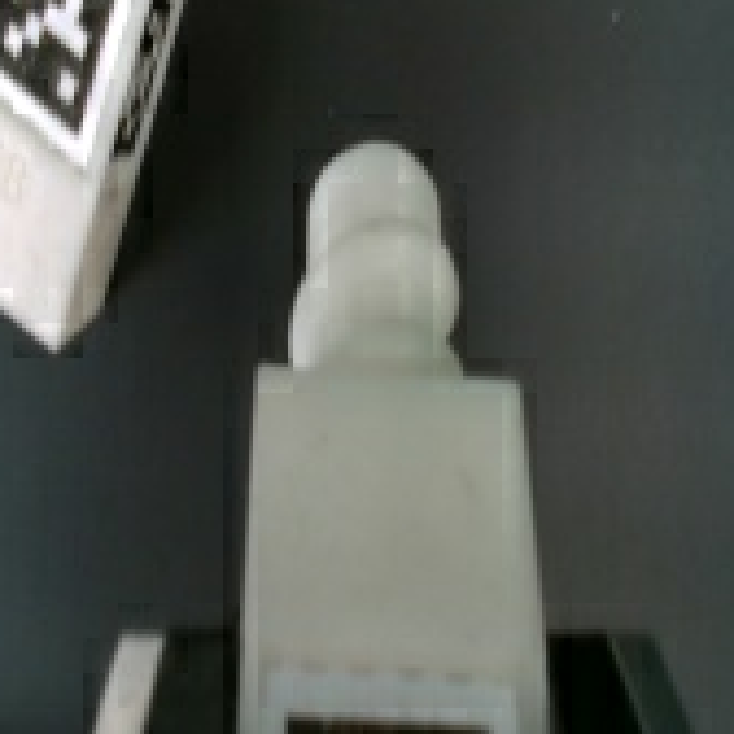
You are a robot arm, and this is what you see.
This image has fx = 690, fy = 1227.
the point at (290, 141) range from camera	15.1 cm
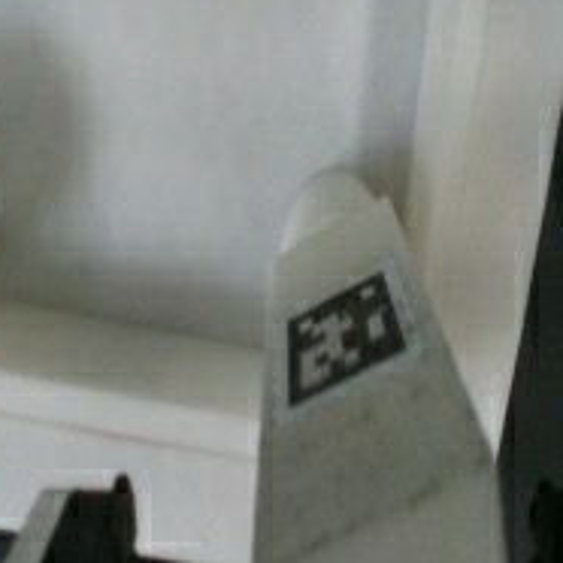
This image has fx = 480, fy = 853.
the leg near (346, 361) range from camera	8.0 cm
